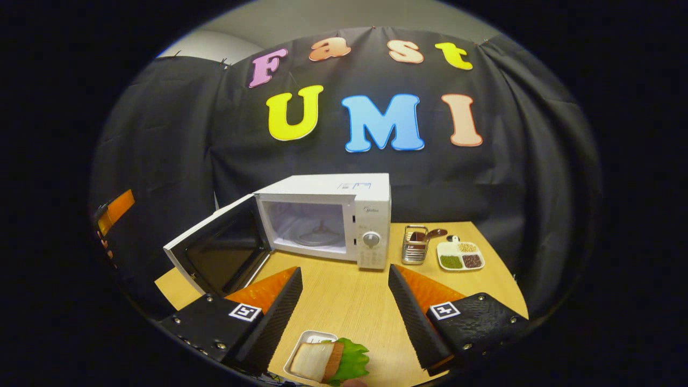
Give me the depth of the spot at (212, 146). 33.3 in.
How far from the camera would you say the spot at (303, 175) is? 31.3 in.
Give me the range from the camera to the spot at (358, 310). 12.3 in.
whether the spot at (388, 80) is farther from the viewer than the spot at (261, 231) Yes.
